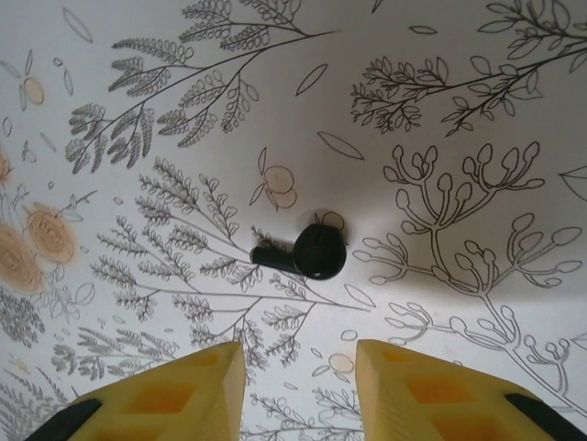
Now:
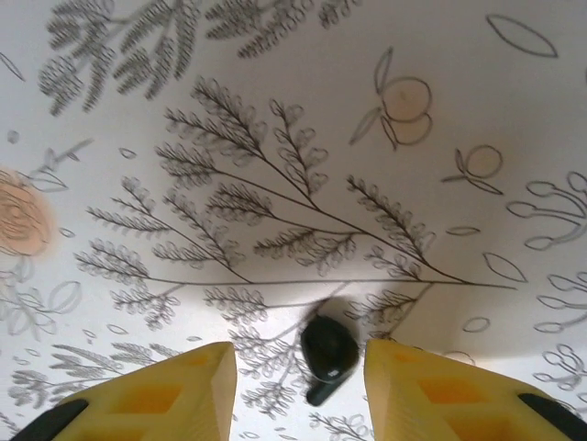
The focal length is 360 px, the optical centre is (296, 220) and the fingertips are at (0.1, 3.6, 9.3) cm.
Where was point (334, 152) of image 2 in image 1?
[240, 209]
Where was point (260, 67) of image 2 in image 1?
[190, 153]
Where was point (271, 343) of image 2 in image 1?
[218, 337]
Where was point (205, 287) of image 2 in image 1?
[172, 293]
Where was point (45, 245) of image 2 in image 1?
[71, 257]
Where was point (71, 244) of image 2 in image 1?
[87, 258]
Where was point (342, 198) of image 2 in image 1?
[249, 240]
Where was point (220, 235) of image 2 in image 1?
[178, 259]
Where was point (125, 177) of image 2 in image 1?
[118, 216]
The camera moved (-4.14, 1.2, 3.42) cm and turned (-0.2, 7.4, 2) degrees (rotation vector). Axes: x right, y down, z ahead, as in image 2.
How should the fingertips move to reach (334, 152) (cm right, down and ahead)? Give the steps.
Match in image 1: (240, 209)
Lens distortion: small
Corrected for the turn = (240, 209) rotated by (0.2, -7.4, -2) degrees = (191, 210)
Parallax in x = 191 - 334 = -143 px
Pixels from centre = 191 - 296 = -105 px
Depth = (focal length * move right - pixels from centre * move ahead) / parallax = (360 * (-4.14) - (-105) * 3.42) / (-143) = (-1490.4 - (-359.1)) / (-143) = -1131.3 / (-143) = 7.9 cm
Right of the camera = (x - centre x) * depth / focal length = (334 - 296) * 7.9 / 360 = 0.8 cm
Down from the camera = (y - centre y) * depth / focal length = (152 - 220) * 7.9 / 360 = -1.5 cm
From the fingertips = (right, down, depth) - fingertips = (0.8, -1.5, 7.9) - (0.1, 3.6, 9.3) = (0.7, -5.1, -1.4) cm
If I closed now, would that point be between the fingertips? no
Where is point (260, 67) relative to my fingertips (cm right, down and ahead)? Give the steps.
Match in image 1: (190, 153)
Lens distortion: small
Corrected for the turn = (190, 153) rotated by (0.2, -7.4, -2) degrees = (135, 153)
Parallax in x = 135 - 260 = -125 px
Pixels from centre = 135 - 296 = -161 px
Depth = (focal length * move right - pixels from centre * move ahead) / parallax = (360 * (-4.14) - (-161) * 3.42) / (-125) = (-1490.4 - (-550.62)) / (-125) = -939.78 / (-125) = 7.5 cm
Right of the camera = (x - centre x) * depth / focal length = (260 - 296) * 7.5 / 360 = -0.8 cm
Down from the camera = (y - centre y) * depth / focal length = (67 - 220) * 7.5 / 360 = -3.2 cm
From the fingertips = (right, down, depth) - fingertips = (-0.8, -3.2, 7.5) - (0.1, 3.6, 9.3) = (-0.9, -6.8, -1.8) cm
If I closed now, would that point be between the fingertips? no
